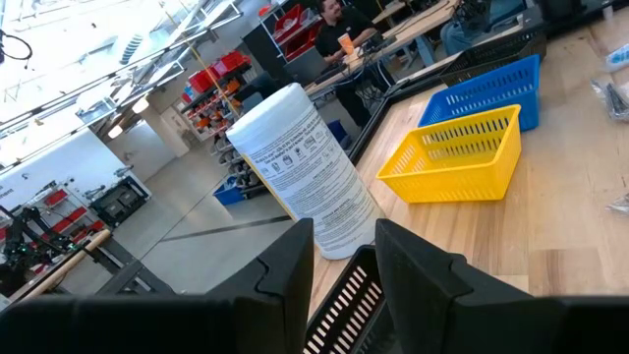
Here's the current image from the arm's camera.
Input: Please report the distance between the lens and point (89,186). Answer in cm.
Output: 417.3cm
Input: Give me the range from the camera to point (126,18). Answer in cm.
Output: 395.2cm
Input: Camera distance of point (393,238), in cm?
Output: 8.7cm
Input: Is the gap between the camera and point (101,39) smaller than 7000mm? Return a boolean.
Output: True
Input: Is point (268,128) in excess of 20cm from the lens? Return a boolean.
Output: True
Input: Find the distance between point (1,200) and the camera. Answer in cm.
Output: 372.2cm
